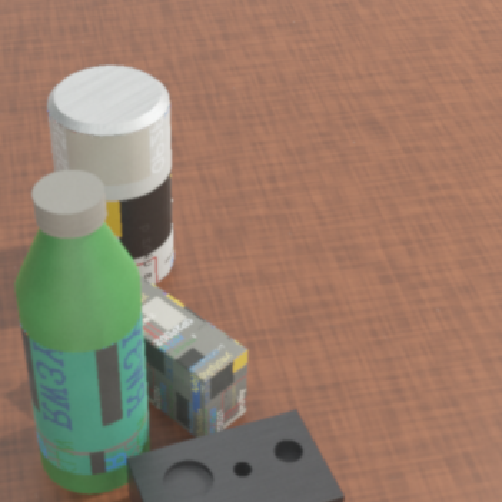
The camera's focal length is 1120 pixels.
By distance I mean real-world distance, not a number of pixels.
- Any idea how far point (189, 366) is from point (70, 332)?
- 3.6 in.
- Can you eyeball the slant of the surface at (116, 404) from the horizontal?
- 90 degrees.
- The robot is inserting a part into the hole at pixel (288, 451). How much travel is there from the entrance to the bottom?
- 0.3 in.
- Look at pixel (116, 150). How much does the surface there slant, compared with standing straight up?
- 0 degrees.
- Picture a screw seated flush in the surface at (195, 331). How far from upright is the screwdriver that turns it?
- 0 degrees.
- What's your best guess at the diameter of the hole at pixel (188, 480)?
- 0.9 in.
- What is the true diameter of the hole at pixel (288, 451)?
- 0.6 in.
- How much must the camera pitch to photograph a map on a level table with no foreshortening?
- 49 degrees.
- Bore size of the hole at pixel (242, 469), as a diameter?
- 0.4 in.
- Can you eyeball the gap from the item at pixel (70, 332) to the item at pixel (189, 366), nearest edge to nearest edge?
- 0.5 in.
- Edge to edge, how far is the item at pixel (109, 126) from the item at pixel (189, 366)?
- 1.3 in.
